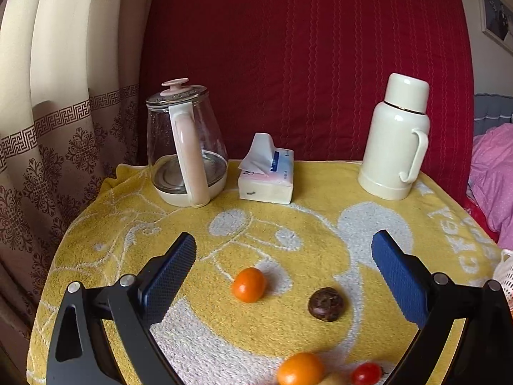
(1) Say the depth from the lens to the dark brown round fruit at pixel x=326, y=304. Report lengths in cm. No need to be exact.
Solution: 20 centimeters
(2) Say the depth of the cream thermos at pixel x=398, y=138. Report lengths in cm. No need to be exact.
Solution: 36 centimeters
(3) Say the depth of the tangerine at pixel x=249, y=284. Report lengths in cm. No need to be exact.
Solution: 21 centimeters
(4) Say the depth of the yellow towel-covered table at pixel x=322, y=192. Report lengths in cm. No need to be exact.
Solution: 42 centimeters
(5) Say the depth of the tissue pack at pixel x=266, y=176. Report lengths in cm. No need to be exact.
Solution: 37 centimeters
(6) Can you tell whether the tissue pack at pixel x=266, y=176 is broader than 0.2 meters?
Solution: no
